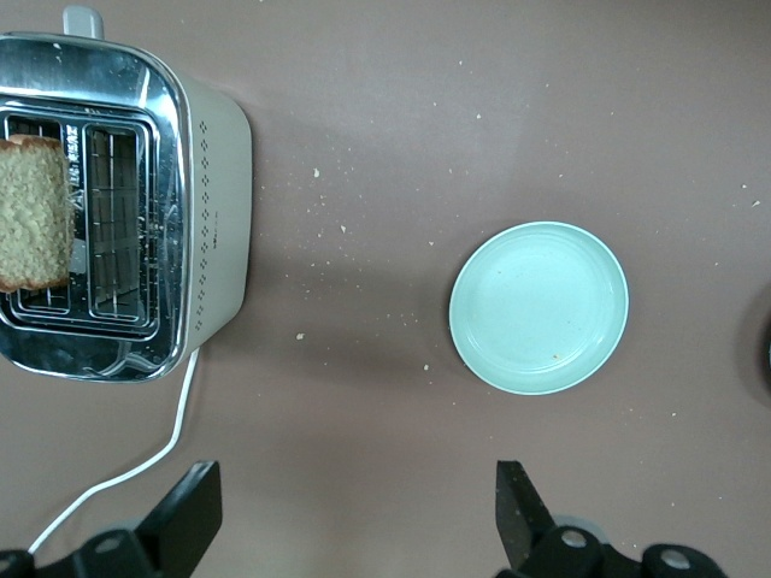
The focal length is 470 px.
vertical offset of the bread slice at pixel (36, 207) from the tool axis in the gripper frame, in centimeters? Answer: 10.8 cm up.
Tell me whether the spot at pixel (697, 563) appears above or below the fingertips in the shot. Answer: Below.
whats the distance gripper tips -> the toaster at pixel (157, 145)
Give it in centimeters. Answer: Approximately 27.1 cm.
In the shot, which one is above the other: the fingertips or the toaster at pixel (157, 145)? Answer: The toaster at pixel (157, 145).
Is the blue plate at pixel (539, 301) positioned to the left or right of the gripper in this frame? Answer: Right.
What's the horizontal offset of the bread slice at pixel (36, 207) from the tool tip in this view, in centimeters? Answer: 23.6 cm to the left.
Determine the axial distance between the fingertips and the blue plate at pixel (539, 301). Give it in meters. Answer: Approximately 0.368 m.
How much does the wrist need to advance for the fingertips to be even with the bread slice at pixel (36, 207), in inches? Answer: Approximately 6.6 in.
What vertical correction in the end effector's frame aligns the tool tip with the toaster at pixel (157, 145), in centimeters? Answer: 15.1 cm up.
